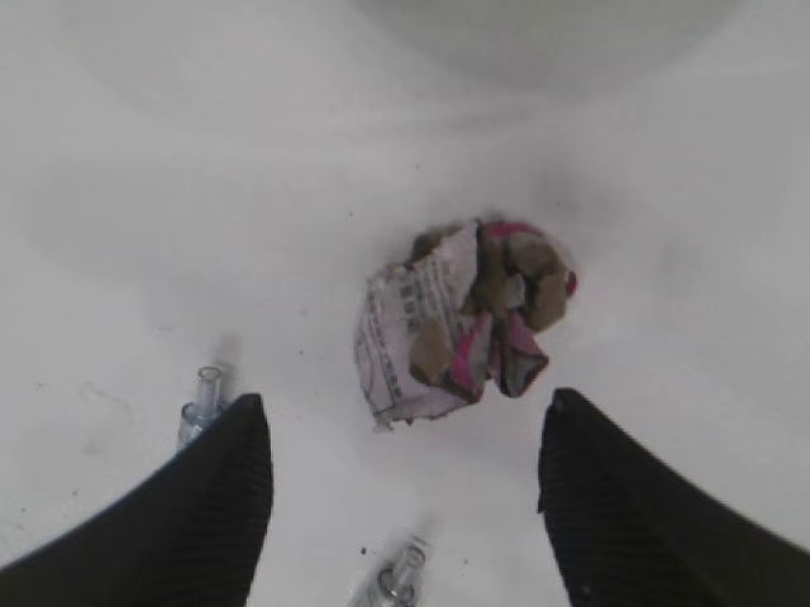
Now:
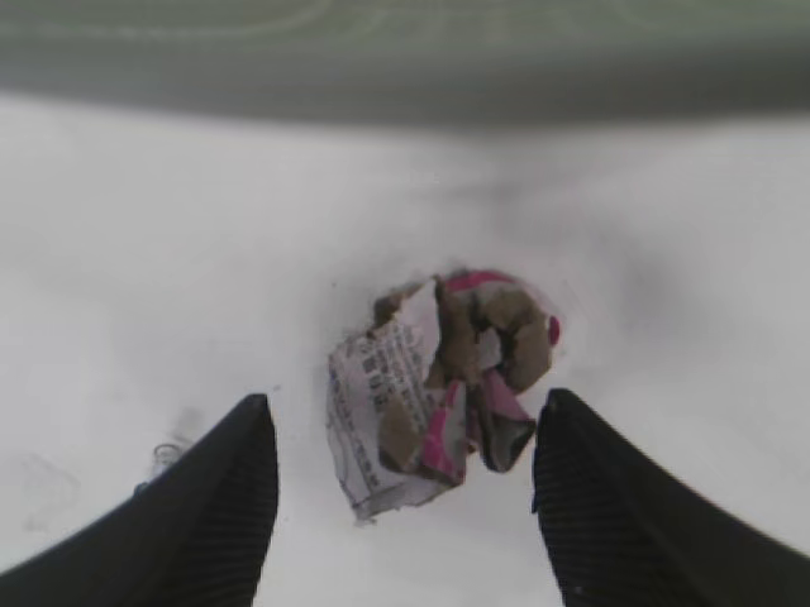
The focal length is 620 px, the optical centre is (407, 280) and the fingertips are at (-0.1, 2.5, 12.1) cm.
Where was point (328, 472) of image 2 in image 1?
[353, 383]
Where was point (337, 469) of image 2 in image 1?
[362, 381]
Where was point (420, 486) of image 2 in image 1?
[441, 399]
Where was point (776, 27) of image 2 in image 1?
out of view
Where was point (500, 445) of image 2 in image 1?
[515, 373]
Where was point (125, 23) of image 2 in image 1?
out of view
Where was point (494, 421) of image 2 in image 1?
[512, 353]
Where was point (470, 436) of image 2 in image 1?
[490, 363]
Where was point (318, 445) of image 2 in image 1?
[345, 362]
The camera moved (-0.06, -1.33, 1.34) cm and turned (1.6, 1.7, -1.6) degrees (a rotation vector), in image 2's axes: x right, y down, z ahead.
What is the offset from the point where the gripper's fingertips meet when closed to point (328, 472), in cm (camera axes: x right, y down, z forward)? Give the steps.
In image 1: (353, 383)
Lens distortion: small
With the camera's turn undone = (353, 383) rotated by (-1.6, -1.7, 1.6) degrees = (331, 399)
Parallax in y = 399 - 472 = -73 px
Pixels from centre = 399 - 280 = 119 px
Depth = (focal length · move down - pixels from centre · move ahead) / parallax = (620 · (-1.33) - 119 · 1.34) / (-73) = (-824.6 - 159.46) / (-73) = -984.06 / (-73) = 13.5 cm
Right of the camera = (x - centre x) · depth / focal length = (328 - 407) · 13.5 / 620 = -1.7 cm
Down from the camera = (y - centre y) · depth / focal length = (472 - 280) · 13.5 / 620 = 4.2 cm
From the fingertips = (right, down, depth) - fingertips = (-1.7, 4.2, 13.5) - (-0.1, 2.5, 12.1) = (-1.6, 1.7, 1.4) cm
Would closing now pinch that exact spot? no
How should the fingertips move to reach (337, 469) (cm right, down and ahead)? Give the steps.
In image 1: (362, 381)
Lens distortion: small
With the camera's turn undone = (362, 381) rotated by (-1.6, -1.7, 1.6) degrees = (340, 398)
Parallax in y = 398 - 469 = -71 px
Pixels from centre = 398 - 280 = 118 px
Depth = (focal length · move down - pixels from centre · move ahead) / parallax = (620 · (-1.33) - 118 · 1.34) / (-71) = (-824.6 - 158.12) / (-71) = -982.72 / (-71) = 13.8 cm
Right of the camera = (x - centre x) · depth / focal length = (337 - 407) · 13.8 / 620 = -1.6 cm
Down from the camera = (y - centre y) · depth / focal length = (469 - 280) · 13.8 / 620 = 4.2 cm
From the fingertips = (right, down, depth) - fingertips = (-1.6, 4.2, 13.8) - (-0.1, 2.5, 12.1) = (-1.5, 1.7, 1.7) cm
Would closing now pinch that exact spot? no
